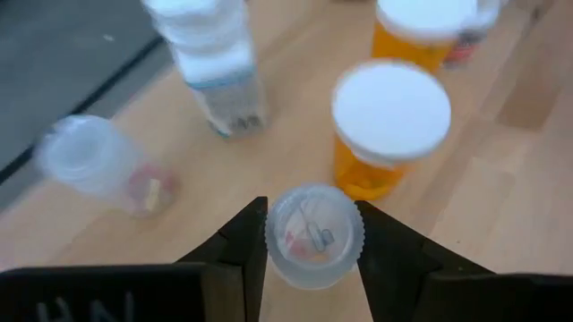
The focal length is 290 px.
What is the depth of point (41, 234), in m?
0.166
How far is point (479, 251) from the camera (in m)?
0.290
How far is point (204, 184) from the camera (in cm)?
17.6
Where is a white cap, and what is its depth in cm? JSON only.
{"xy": [390, 101], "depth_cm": 11.5}
